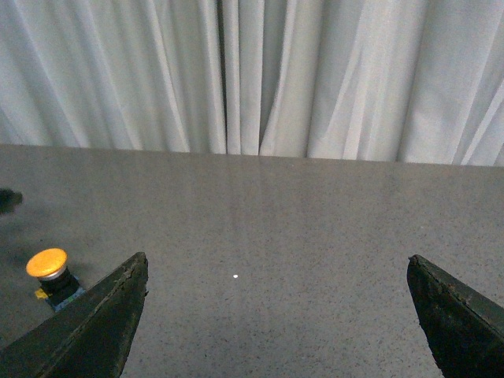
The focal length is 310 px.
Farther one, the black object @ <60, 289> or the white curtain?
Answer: The white curtain
